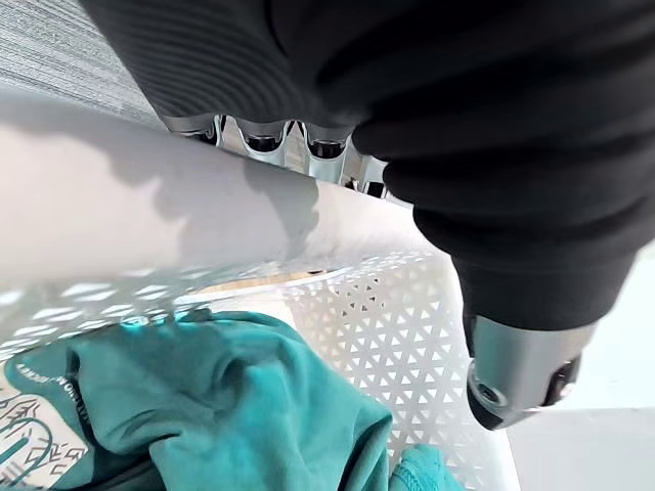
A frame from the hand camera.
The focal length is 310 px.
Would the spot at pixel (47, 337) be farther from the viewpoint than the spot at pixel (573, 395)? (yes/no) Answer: no
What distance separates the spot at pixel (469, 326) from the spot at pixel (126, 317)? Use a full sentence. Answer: As the crow flies, the spot at pixel (469, 326) to the spot at pixel (126, 317) is 11.4 centimetres.
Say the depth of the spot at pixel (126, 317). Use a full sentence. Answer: The range from the camera to the spot at pixel (126, 317) is 11.0 centimetres.
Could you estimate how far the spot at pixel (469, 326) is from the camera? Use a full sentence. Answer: From where the picture was taken, the spot at pixel (469, 326) is about 8.1 centimetres away.
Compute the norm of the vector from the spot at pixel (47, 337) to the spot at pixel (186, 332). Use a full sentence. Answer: The Euclidean distance from the spot at pixel (47, 337) to the spot at pixel (186, 332) measures 6.3 centimetres.
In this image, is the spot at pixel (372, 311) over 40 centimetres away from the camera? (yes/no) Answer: no
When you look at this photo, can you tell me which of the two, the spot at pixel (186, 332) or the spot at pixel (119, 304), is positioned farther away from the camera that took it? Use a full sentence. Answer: Of the spot at pixel (186, 332) and the spot at pixel (119, 304), the camera is farther from the spot at pixel (186, 332).
